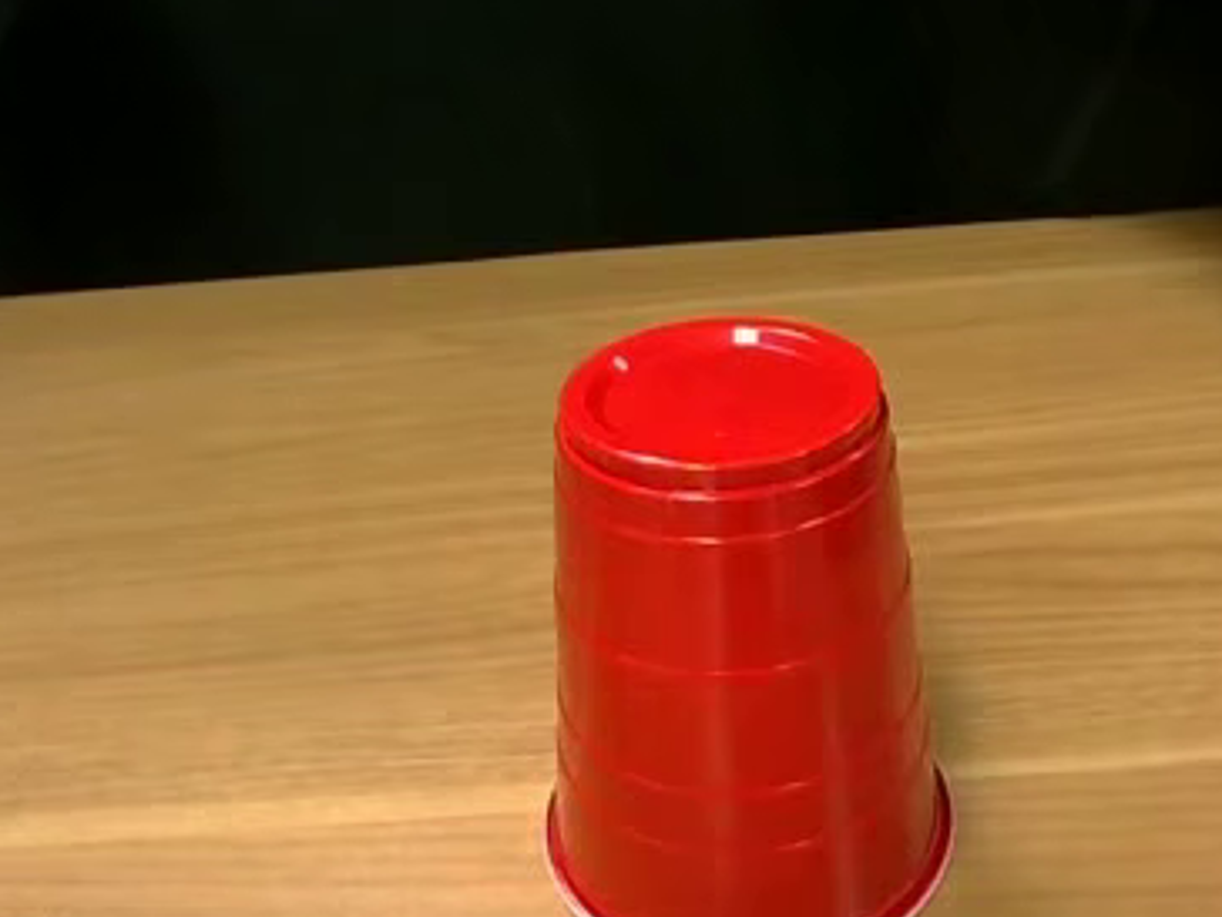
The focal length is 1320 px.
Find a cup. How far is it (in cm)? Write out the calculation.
Position in the image: (746, 807)
Edge pixels: (558, 648), (914, 648)
Size in pixels = 914 - 558 = 356 px
Actual size: about 7.1 cm
Depth = focal length * actual size / size in pixels = 1320 * 7.1 / 356 = 26.3 cm
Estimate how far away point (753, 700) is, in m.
0.243
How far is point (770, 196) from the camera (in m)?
0.653
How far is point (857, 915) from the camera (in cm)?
27.3
